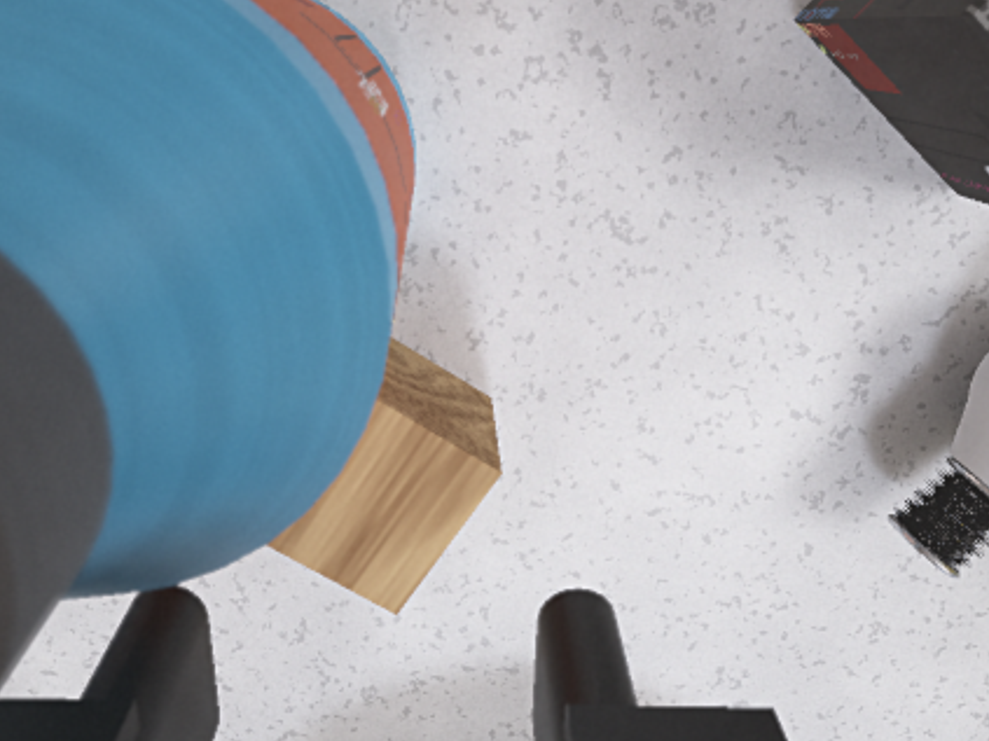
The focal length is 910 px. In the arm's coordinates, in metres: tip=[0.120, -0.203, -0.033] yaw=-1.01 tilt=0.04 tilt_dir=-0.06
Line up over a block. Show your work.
Block: pixel (400, 485)
Spot straight below the gripper: (392, 489)
Error right in the image ≈ 0.001 m
Error up in the image ≈ 0.000 m
Image right, in the arm's axes = (cos(yaw), sin(yaw)) = (cos(-1.01), sin(-1.01)) = (0.532, -0.847)
Image up, in the arm's axes = (-sin(yaw), cos(yaw)) = (0.847, 0.532)
Move = error right · image right + error up · image up = 0.001 · (0.532, -0.847) + 0.000 · (0.847, 0.532) = (0.001, -0.001) m
Goal = tip + move = (0.120, -0.203) + (0.001, -0.001) = (0.121, -0.204) m
Length of the move = √(0.001² + (-0.001)²) = 0.001 m
Lined up before moving (within 0.02 m)? 0.001 < 0.02, so yes
